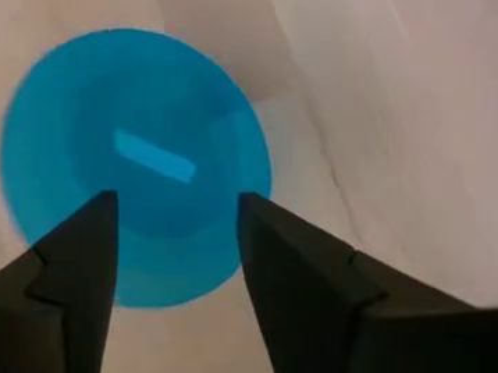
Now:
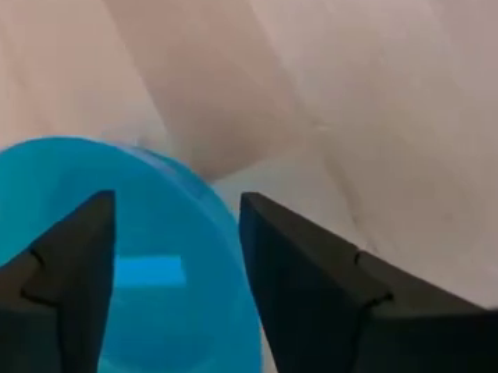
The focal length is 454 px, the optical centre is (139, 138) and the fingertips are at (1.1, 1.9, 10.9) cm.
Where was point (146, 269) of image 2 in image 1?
[165, 162]
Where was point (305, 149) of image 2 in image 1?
[292, 95]
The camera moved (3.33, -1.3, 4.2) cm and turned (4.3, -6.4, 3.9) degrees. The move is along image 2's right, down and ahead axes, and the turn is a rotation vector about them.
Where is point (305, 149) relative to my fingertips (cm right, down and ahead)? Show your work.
Same point in image 1: (292, 95)
Lens distortion: small
With the camera's turn undone = (292, 95) rotated by (-4.3, 6.4, -3.9) degrees = (348, 116)
Disparity in x = 348 - 305 = 43 px
Pixels from centre = 348 - 139 = 209 px
Depth = (focal length × move right - pixels from centre × move ahead) / disparity = (454 × 3.33 - 209 × 4.2) / 43 = (1511.82 - 877.8) / 43 = 634.02 / 43 = 14.7 cm
Right of the camera = (x - centre x) × depth / focal length = (305 - 139) × 14.7 / 454 = 5.4 cm
Down from the camera = (y - centre y) × depth / focal length = (149 - 138) × 14.7 / 454 = 0.4 cm
Offset = (right, down, depth) - fingertips = (5.4, 0.4, 14.7) - (1.1, 1.9, 10.9) = (4.3, -1.5, 3.8) cm
If I closed now, would that point be between the fingertips? no
